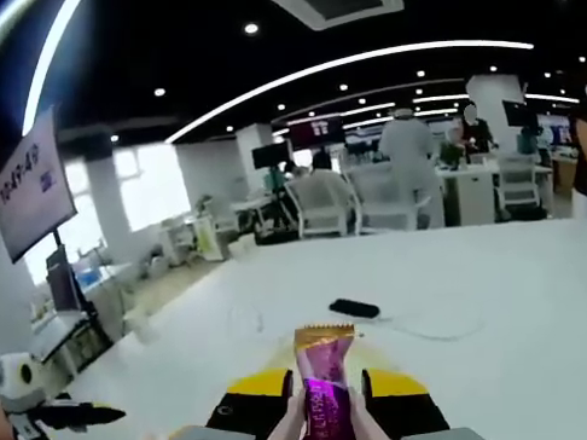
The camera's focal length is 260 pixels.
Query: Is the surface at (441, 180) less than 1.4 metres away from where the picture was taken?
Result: No.
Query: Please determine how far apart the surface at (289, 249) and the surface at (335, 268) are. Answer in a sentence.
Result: The distance of the surface at (289, 249) from the surface at (335, 268) is about 0.35 metres.
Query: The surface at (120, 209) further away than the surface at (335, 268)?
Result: Yes.
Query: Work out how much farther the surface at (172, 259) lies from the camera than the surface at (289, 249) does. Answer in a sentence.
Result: The offset in depth of the surface at (172, 259) relative to the surface at (289, 249) is 3.25 metres.
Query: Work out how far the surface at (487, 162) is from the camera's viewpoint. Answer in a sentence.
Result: The distance between the lens and the surface at (487, 162) is 2.54 metres.
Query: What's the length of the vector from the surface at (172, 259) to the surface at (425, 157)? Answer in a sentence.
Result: From the surface at (172, 259) to the surface at (425, 157) it is 4.29 metres.
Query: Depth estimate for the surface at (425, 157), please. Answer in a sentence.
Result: The camera is separated from the surface at (425, 157) by 1.89 metres.
